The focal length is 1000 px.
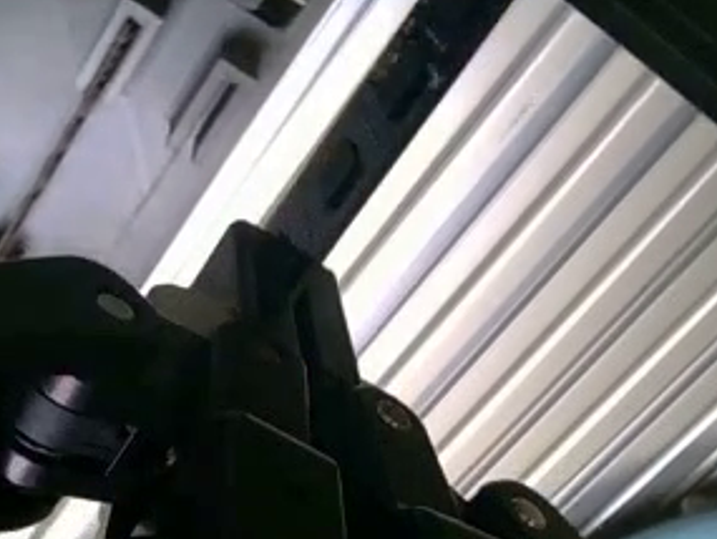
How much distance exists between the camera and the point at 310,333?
136mm

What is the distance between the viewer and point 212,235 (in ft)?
1.234

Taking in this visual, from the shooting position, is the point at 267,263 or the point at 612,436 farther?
the point at 612,436

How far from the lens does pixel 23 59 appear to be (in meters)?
0.336

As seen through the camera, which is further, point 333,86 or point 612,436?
point 612,436

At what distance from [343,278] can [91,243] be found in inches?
3.82

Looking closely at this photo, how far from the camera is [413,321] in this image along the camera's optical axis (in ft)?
1.308

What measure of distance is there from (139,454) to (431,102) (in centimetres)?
6.8

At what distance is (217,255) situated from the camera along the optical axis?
0.150 m

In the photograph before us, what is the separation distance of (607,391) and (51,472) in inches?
13.73

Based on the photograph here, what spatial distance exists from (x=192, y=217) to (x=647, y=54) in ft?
0.642

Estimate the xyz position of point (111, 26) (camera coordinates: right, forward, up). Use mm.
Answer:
(-78, 313, 77)

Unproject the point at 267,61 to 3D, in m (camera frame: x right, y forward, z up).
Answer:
(-0.032, 0.345, 0.071)

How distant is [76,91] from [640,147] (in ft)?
0.664

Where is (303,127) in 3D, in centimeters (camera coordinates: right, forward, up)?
(-2.1, 36.1, 5.1)

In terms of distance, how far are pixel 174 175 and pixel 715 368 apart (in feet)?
0.755

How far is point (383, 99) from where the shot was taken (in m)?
0.152

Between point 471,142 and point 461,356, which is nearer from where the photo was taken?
point 471,142

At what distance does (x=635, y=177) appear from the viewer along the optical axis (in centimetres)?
38.1

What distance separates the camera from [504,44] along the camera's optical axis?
0.357 m

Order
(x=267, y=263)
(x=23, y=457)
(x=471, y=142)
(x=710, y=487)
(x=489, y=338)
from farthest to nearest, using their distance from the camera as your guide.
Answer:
(x=710, y=487), (x=489, y=338), (x=471, y=142), (x=267, y=263), (x=23, y=457)

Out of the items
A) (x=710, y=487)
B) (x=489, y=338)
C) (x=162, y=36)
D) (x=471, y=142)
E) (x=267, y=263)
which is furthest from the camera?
(x=710, y=487)

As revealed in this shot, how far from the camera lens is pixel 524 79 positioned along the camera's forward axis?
362mm
